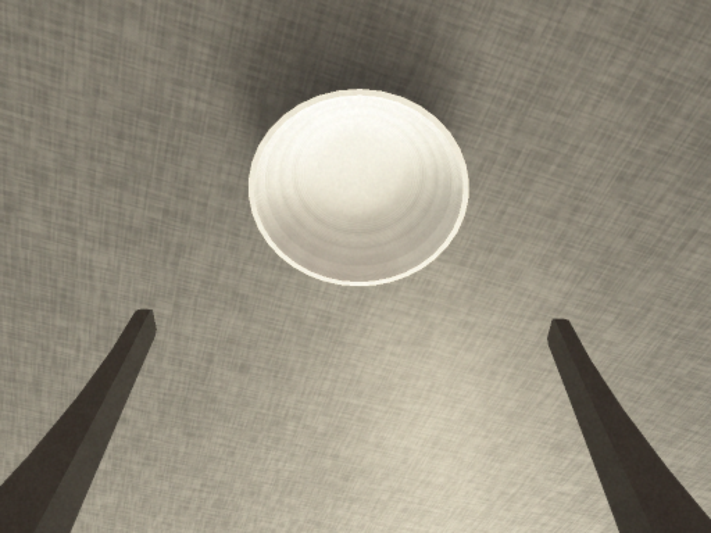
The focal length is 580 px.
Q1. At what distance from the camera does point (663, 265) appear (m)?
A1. Depth: 0.368 metres.

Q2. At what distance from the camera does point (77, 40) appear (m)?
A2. Depth: 0.294 metres.

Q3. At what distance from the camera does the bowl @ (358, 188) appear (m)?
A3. Depth: 0.335 metres.

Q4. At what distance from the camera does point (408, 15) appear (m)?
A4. Depth: 0.285 metres.

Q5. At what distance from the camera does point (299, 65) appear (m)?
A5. Depth: 0.300 metres.

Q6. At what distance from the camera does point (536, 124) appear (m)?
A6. Depth: 0.316 metres.

